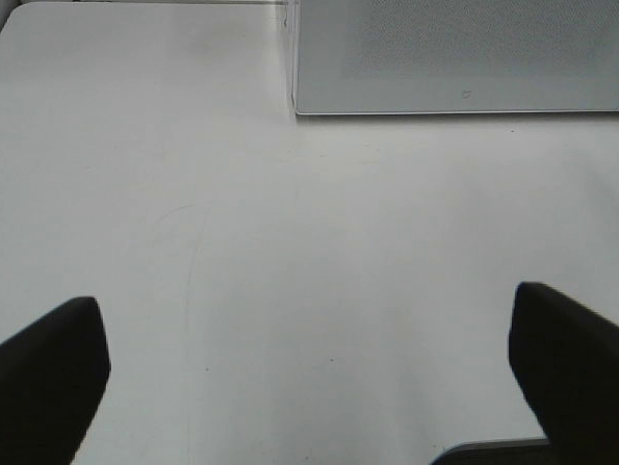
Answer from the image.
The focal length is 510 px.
| closer to viewer point [345, 315] vs point [396, 104] | Point [345, 315]. |
| viewer distance to point [547, 369] | 10.8 cm. |
| far object point [312, 287] vs point [11, 27] | Point [11, 27]. |
| point [191, 321] observed depth | 39.4 cm. |
| depth reading for point [233, 257] | 43.1 cm. |
| distance point [233, 257] to point [396, 104] | 23.6 cm. |
